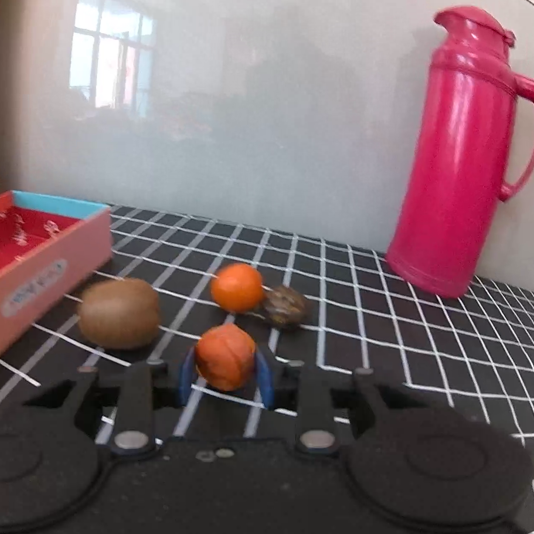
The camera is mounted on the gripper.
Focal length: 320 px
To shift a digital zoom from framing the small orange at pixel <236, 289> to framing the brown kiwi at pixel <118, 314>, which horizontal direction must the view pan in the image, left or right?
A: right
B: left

B

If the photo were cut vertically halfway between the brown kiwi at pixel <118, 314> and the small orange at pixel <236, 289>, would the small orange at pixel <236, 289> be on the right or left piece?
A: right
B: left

A

